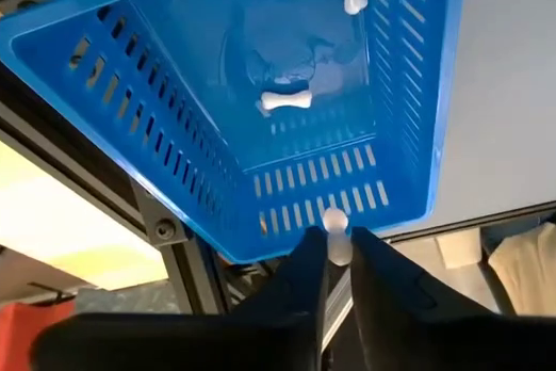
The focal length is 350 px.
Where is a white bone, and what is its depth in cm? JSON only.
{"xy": [285, 100], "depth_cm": 17.8}
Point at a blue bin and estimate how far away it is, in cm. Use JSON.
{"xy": [206, 147], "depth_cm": 18.1}
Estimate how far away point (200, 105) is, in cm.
17.5
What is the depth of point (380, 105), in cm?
17.8
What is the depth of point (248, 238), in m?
0.204
